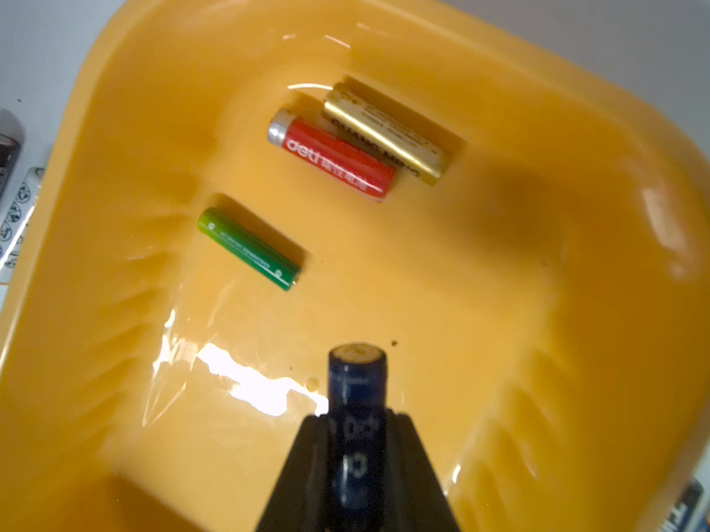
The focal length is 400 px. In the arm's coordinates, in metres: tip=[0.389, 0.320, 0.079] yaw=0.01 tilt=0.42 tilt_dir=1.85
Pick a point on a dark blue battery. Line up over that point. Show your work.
Dark blue battery: pixel (356, 389)
Going straight down, the gripper lands at: (350, 436)
Gap right in the picture ~ 0.002 m
Gap up in the picture ~ 0.018 m
Picture right, in the arm's axes = (cos(yaw), sin(yaw)) = (cos(0.01), sin(0.01)) = (1.000, 0.010)
Picture up, in the arm's axes = (-sin(yaw), cos(yaw)) = (-0.010, 1.000)
Move = gap right * picture right + gap up * picture up = 0.002 * (1.000, 0.010) + 0.018 * (-0.010, 1.000) = (0.002, 0.018) m
Target = tip + move = (0.389, 0.320) + (0.002, 0.018) = (0.391, 0.338) m
Distance to move = sqrt(0.002**2 + 0.018**2) = 0.018 m
Lined up to begin with (within 0.02 m)? 0.018 < 0.02, so yes
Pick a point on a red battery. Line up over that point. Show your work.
Red battery: pixel (292, 134)
Going straight down, the gripper lands at: (350, 436)
Gap right in the picture ~ -0.026 m
Gap up in the picture ~ 0.072 m
Picture right, in the arm's axes = (cos(yaw), sin(yaw)) = (cos(0.01), sin(0.01)) = (1.000, 0.010)
Picture up, in the arm's axes = (-sin(yaw), cos(yaw)) = (-0.010, 1.000)
Move = gap right * picture right + gap up * picture up = -0.026 * (1.000, 0.010) + 0.072 * (-0.010, 1.000) = (-0.027, 0.072) m
Target = tip + move = (0.389, 0.320) + (-0.027, 0.072) = (0.362, 0.392) m
Distance to move = sqrt((-0.027)**2 + 0.072**2) = 0.077 m
Lined up to begin with (within 0.02 m)? 0.077 >= 0.02, so no
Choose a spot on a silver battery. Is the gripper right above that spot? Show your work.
Silver battery: pixel (3, 255)
Going straight down, the gripper lands at: (350, 436)
Gap right in the picture ~ -0.158 m
Gap up in the picture ~ 0.027 m
Picture right, in the arm's axes = (cos(yaw), sin(yaw)) = (cos(0.01), sin(0.01)) = (1.000, 0.010)
Picture up, in the arm's axes = (-sin(yaw), cos(yaw)) = (-0.010, 1.000)
Move = gap right * picture right + gap up * picture up = -0.158 * (1.000, 0.010) + 0.027 * (-0.010, 1.000) = (-0.158, 0.025) m
Target = tip + move = (0.389, 0.320) + (-0.158, 0.025) = (0.231, 0.345) m
Distance to move = sqrt((-0.158)**2 + 0.025**2) = 0.160 m
Lined up (within 0.02 m)? 0.160 >= 0.02, so no
